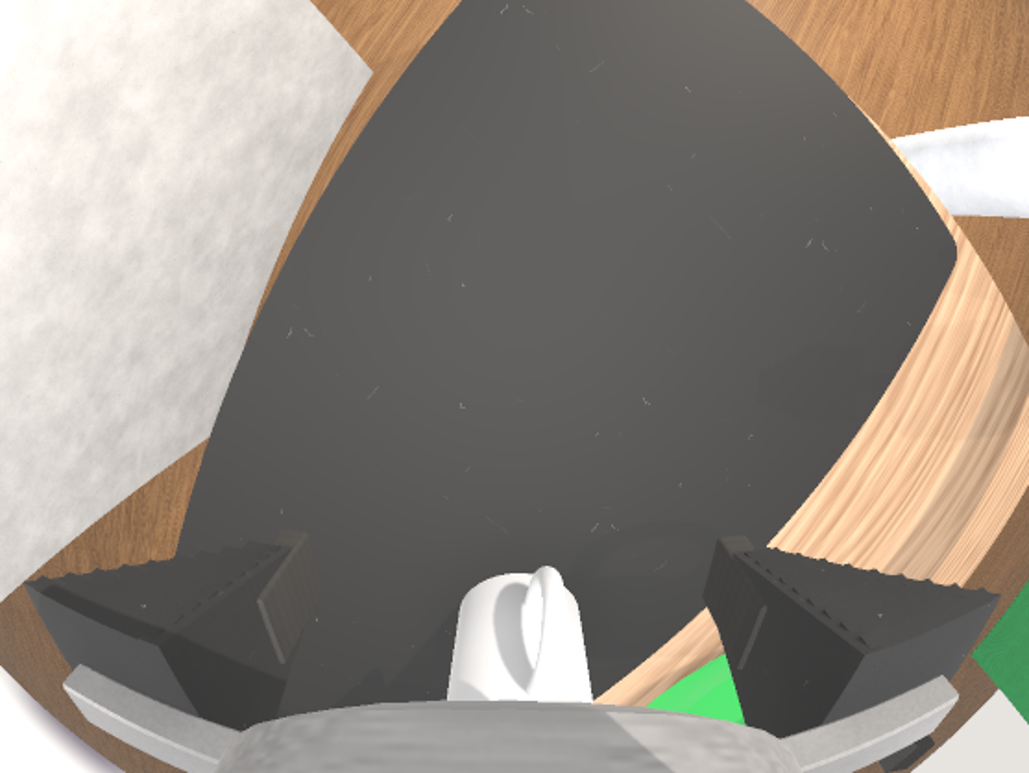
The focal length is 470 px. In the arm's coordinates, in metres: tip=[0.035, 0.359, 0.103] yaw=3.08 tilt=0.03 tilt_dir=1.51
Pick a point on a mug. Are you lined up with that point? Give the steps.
Mug: pixel (512, 642)
Going straight down, the gripper lands at: (514, 383)
Offset right in the image ≈ 0.001 m
Offset up in the image ≈ -0.106 m
Image right, in the arm's axes = (cos(yaw), sin(yaw)) = (cos(3.08), sin(3.08)) = (-0.998, 0.062)
Image up, in the arm's axes = (-sin(yaw), cos(yaw)) = (-0.062, -0.998)
Move = offset right * image right + offset up * image up = 0.001 * (-0.998, 0.062) + (-0.106) * (-0.062, -0.998) = (0.006, 0.106) m
Goal = tip + move = (0.035, 0.359) + (0.006, 0.106) = (0.041, 0.465) m
Length of the move = sqrt(0.006^2 + 0.106^2) = 0.106 m
Lined up (within 0.02 m)? 0.106 >= 0.02, so no
